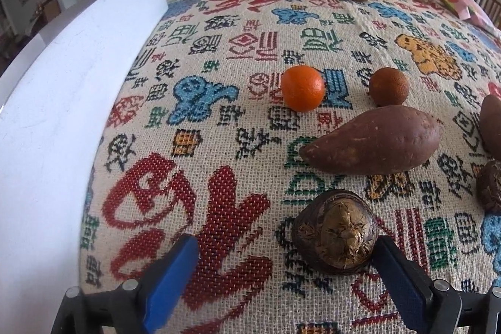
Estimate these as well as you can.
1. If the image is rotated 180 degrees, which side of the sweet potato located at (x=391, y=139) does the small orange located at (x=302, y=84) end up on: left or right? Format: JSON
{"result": "right"}
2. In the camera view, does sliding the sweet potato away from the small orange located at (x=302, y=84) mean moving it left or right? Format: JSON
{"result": "right"}
